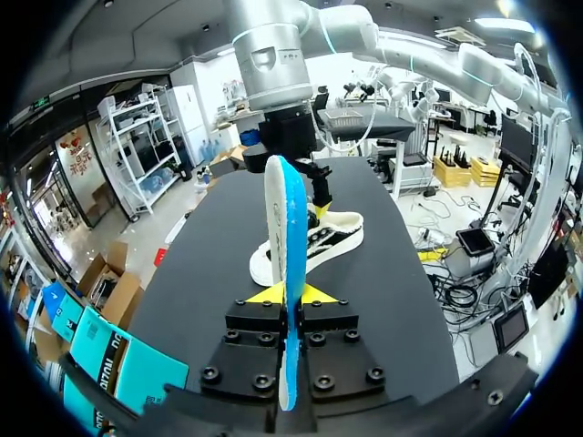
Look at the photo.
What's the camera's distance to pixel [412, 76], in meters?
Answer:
0.936 meters
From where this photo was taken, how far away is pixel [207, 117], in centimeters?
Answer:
383.1 centimeters
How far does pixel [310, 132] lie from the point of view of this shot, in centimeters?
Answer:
27.2 centimeters
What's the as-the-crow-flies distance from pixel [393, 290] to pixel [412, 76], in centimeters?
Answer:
147.6 centimeters
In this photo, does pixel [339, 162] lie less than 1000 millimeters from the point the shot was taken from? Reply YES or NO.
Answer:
YES
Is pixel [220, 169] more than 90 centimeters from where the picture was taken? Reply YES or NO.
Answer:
YES
